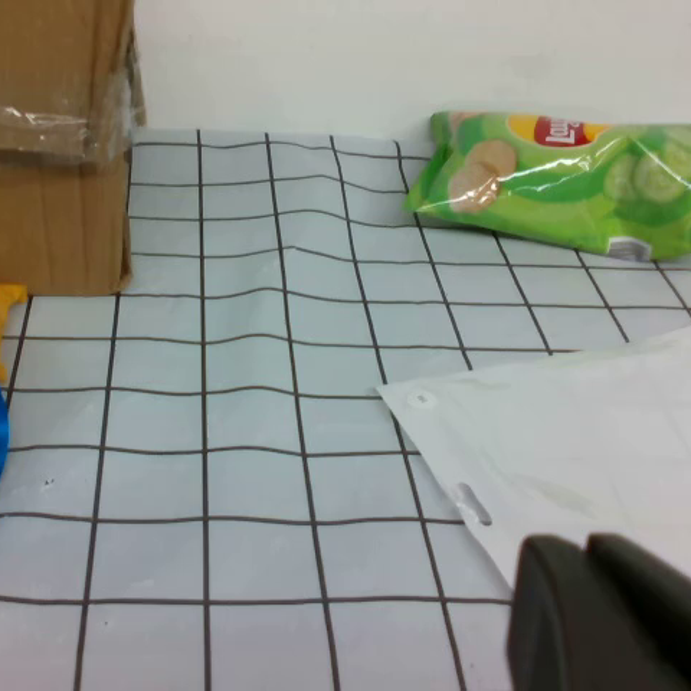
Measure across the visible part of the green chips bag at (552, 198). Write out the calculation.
True span ≈ 7.7 cm
Endpoints: (550, 242), (557, 120)
Span in pixels = √((557 − 550)² + (242 − 120)²) = 122 px
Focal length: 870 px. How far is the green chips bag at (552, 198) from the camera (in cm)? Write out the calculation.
Distance from the camera = focal length × true span ÷ span in pixels = 870 × 7.7 ÷ 122 = 54.9 cm
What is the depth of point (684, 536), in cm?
41.3
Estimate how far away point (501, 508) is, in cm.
41.5
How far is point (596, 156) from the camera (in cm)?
54.7
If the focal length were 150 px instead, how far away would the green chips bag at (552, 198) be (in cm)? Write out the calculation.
Distance from the camera = focal length × true span ÷ span in pixels = 150 × 7.7 ÷ 122 = 9.5 cm
